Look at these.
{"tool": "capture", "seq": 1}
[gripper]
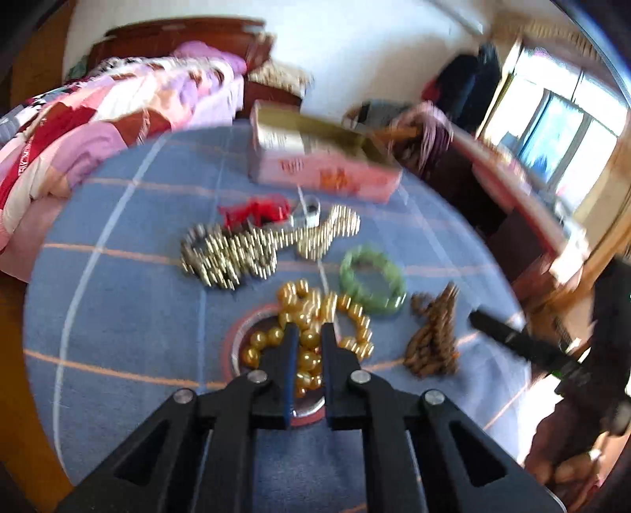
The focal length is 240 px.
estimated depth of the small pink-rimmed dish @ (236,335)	12.6 cm
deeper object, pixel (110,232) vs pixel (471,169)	Pixel (471,169)
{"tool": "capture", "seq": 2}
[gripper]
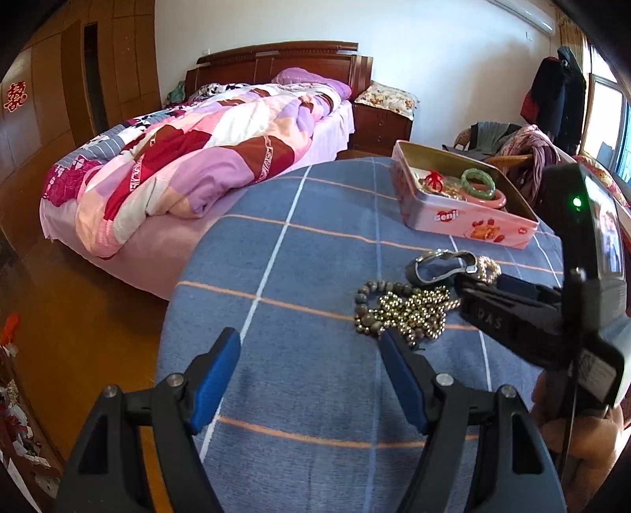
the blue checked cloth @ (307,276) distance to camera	19.2 cm
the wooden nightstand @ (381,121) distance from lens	170.1 cm
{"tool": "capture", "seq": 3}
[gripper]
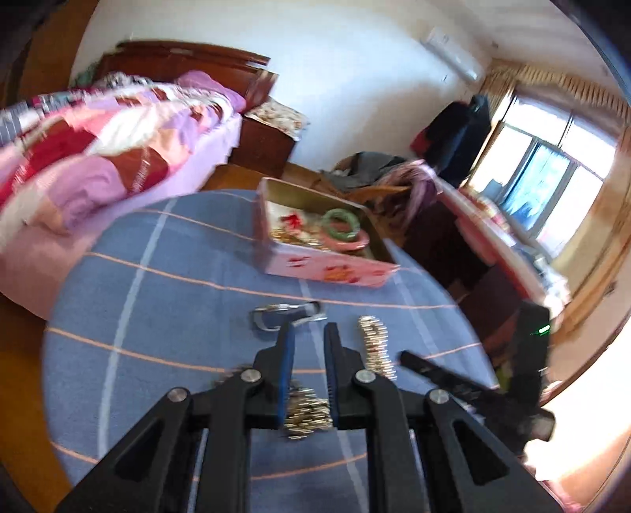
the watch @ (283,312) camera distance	23.7 cm
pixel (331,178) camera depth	134.1 cm
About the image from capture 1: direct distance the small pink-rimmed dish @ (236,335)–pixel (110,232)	13.4 cm
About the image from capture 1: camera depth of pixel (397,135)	96.8 cm
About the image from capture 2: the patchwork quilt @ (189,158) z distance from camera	47.7 cm
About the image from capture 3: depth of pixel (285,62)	164.5 cm
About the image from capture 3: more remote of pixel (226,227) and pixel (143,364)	Pixel (226,227)
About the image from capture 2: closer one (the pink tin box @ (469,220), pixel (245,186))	The pink tin box @ (469,220)
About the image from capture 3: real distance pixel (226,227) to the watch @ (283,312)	14.0 cm
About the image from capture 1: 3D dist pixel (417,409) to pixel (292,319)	8.4 cm
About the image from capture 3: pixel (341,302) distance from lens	29.6 cm
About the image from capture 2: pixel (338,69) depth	157.2 cm
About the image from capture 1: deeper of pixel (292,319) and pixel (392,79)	Pixel (392,79)
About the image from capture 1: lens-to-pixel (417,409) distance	6.1 cm
